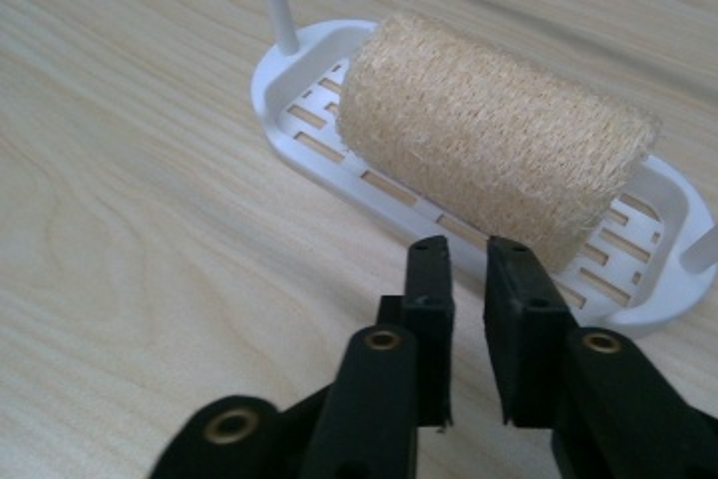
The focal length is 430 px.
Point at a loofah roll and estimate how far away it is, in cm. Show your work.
Position in the image: (517, 146)
Opposite edges: (354, 57), (611, 198)
Size in pixels = sqrt((611 - 354)^2 + (198 - 57)^2) = 293 px
Actual size ≈ 7.6 cm
Distance = focal length * actual size / size in pixels = 430 * 7.6 / 293 = 11.2 cm
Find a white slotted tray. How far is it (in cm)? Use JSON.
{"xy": [629, 288], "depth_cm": 13.6}
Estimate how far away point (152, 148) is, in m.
0.158
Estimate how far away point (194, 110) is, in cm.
16.7
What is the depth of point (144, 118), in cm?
16.5
